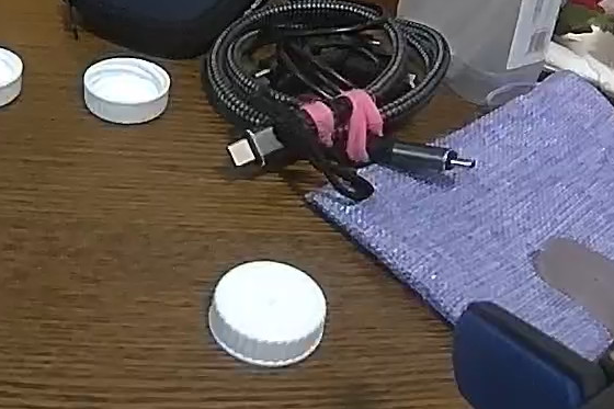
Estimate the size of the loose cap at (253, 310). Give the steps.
True size ~ 2.9 cm
Opposite edges: (209, 300), (323, 328)
Size in pixels = sqrt((323 - 209)**2 + (328 - 300)**2) = 117 px
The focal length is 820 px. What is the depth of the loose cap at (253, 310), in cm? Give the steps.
Depth = focal length * true size / size in pixels = 820 * 2.9 / 117 = 20.3 cm
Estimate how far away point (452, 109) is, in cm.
30.6
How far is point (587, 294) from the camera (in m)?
0.216
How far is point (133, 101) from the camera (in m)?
0.276
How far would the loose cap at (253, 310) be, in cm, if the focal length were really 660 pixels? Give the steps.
Depth = focal length * true size / size in pixels = 660 * 2.9 / 117 = 16.4 cm
